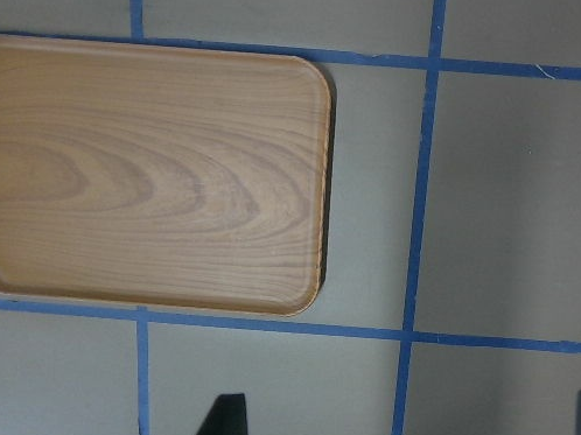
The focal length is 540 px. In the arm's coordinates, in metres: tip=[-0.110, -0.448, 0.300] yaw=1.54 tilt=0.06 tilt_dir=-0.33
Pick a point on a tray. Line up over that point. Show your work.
Tray: pixel (159, 172)
Spot straight below the gripper: (389, 215)
Error right in the image ~ -0.197 m
Error up in the image ~ 0.043 m
Image right, in the arm's axes = (cos(yaw), sin(yaw)) = (cos(1.54), sin(1.54)) = (0.031, 1.000)
Image up, in the arm's axes = (-sin(yaw), cos(yaw)) = (-1.000, 0.031)
Move = error right * image right + error up * image up = -0.197 * (0.031, 1.000) + 0.043 * (-1.000, 0.031) = (-0.049, -0.196) m
Target = tip + move = (-0.110, -0.448) + (-0.049, -0.196) = (-0.159, -0.644) m
Distance to move = sqrt((-0.049)**2 + (-0.196)**2) = 0.202 m
Already lined up (within 0.02 m)? 0.202 >= 0.02, so no
